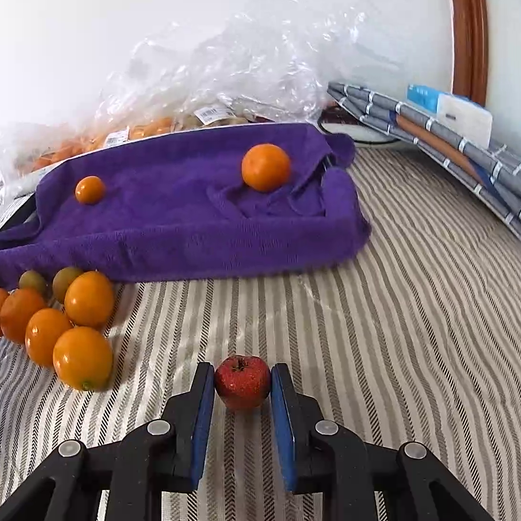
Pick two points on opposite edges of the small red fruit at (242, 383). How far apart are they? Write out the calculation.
True span ≈ 2.2 cm
Opposite edges: (242, 356), (242, 410)
Span in pixels = 410 - 356 = 54 px
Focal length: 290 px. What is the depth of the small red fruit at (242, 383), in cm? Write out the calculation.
Depth = focal length · true span / span in pixels = 290 · 2.2 / 54 = 11.8 cm
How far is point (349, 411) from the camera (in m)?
0.119
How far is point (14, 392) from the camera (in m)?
0.138
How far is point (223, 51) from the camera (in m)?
0.327
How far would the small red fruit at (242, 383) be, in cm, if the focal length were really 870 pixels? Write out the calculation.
Depth = focal length · true span / span in pixels = 870 · 2.2 / 54 = 35.4 cm
